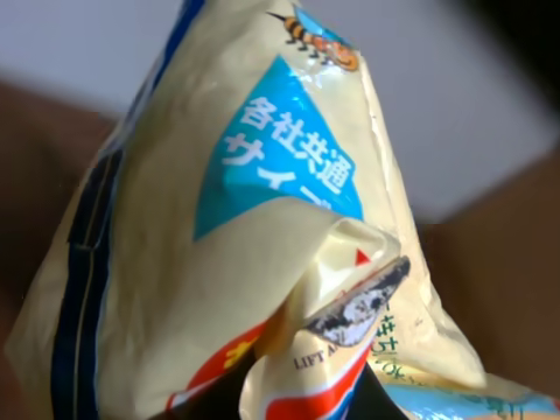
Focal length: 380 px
the depth at point (490,117)? Tell me briefly.
The distance between the lens and point (490,117) is 73.5 cm.
how far away is point (39,27) from point (28,34)
Tell me briefly.
Between point (28,34) and point (39,27), the distance is 1.6 cm.
Which sits further from the lens, point (502,134) or point (28,34)? Answer in a sentence.
Of point (28,34) and point (502,134), the one farther from the camera is point (502,134).
Find the distance between point (502,134) and point (48,133). Tell me briefly.
Point (502,134) and point (48,133) sit about 82.6 cm from each other.
Work out whether point (48,133) or point (497,61) is the more distant one. Answer in a sentence.
Measured from the camera, the farther of point (48,133) and point (497,61) is point (497,61).
Who is nearer to the camera, point (39,27) or point (83,90)? Answer in a sentence.
When point (39,27) and point (83,90) are compared by distance to the camera, the closer is point (39,27).
